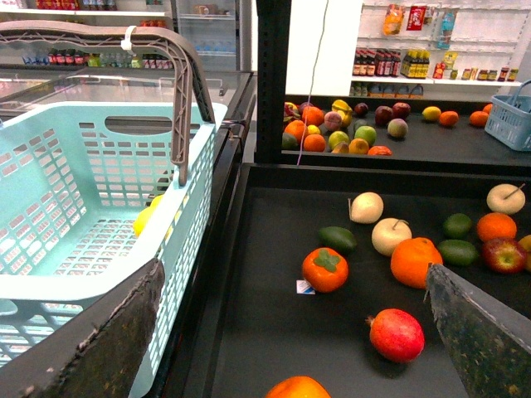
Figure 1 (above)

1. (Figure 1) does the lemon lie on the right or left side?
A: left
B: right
B
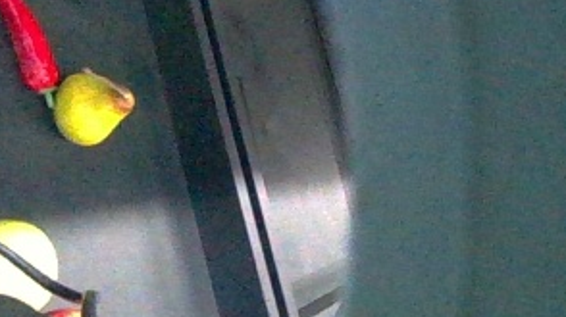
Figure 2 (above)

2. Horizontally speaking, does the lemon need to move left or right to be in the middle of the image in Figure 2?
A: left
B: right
B
